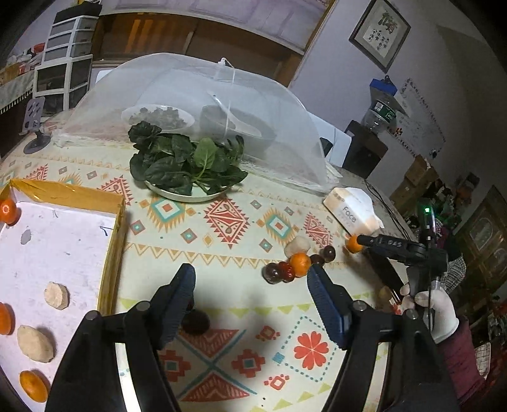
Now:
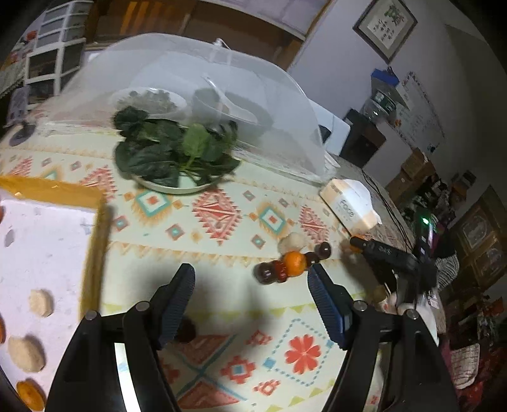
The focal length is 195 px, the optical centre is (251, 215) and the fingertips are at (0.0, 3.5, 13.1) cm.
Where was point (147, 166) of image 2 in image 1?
[162, 176]
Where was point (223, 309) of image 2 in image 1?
[233, 305]
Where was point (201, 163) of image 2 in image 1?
[211, 174]
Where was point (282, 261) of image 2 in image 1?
[288, 263]
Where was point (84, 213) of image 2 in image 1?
[101, 217]
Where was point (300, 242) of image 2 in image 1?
[305, 245]
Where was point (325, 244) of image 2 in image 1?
[330, 247]
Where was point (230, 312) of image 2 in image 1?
[240, 309]
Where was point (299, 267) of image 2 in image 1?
[305, 267]
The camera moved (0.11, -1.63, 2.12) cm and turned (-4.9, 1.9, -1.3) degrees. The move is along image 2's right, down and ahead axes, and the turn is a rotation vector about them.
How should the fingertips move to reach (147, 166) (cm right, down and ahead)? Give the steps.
In image 1: (162, 176)
Lens distortion: too large to triangulate
Depth ≈ 20.8 cm
Right of the camera ≈ -12.7 cm
Down from the camera ≈ -5.9 cm
Offset = (right, down, depth) - fingertips = (-12.7, -5.9, 20.8) - (0.0, 3.5, 13.1) = (-12.7, -9.4, 7.7) cm
Between the fingers? no
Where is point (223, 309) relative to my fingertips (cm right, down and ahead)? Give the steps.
In image 1: (233, 305)
Lens distortion: small
Without the rotation = (233, 305) rotated by (4.9, -1.9, 1.3) degrees = (225, 285)
Disparity in y = 285 - 309 = -24 px
Pixels from centre = 285 - 215 = 70 px
Depth = (focal length * move down - pixels from centre * move ahead) / disparity = (195 * (-1.63) - 70 * 2.12) / (-24) = (-317.85 - 148.4) / (-24) = -466.25 / (-24) = 19.4 cm
Right of the camera ≈ -3.1 cm
Down from the camera ≈ 10.3 cm
Offset = (right, down, depth) - fingertips = (-3.1, 10.3, 19.4) - (0.0, 3.5, 13.1) = (-3.1, 6.8, 6.3) cm
Between the fingers? no
